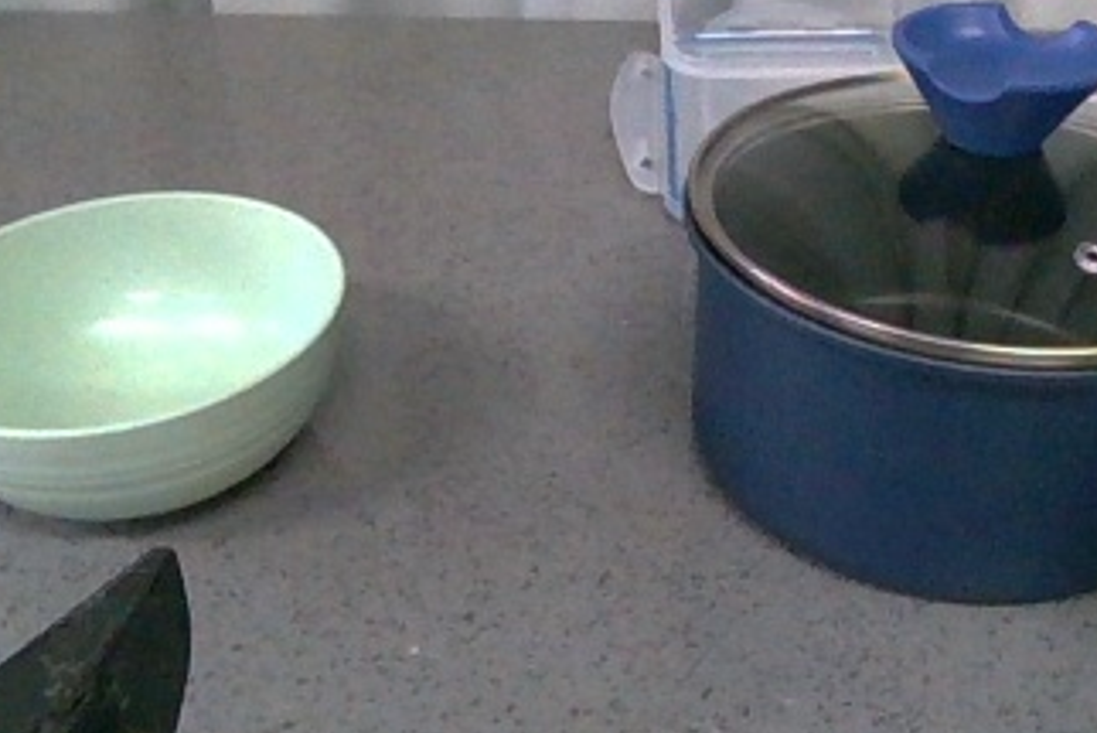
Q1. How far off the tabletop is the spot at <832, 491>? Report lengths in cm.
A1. About 3.4 cm.

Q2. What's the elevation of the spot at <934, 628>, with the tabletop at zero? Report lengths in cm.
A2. About 0.0 cm.

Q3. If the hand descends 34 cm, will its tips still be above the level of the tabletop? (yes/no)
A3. No.

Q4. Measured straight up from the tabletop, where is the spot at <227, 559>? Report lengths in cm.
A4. About 0.0 cm.

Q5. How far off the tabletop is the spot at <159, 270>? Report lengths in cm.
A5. About 2.7 cm.

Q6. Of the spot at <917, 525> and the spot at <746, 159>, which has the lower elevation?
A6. The spot at <917, 525>.

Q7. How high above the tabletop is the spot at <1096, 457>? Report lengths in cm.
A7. About 5.9 cm.

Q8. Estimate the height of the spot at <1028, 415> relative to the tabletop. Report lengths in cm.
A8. About 7.3 cm.

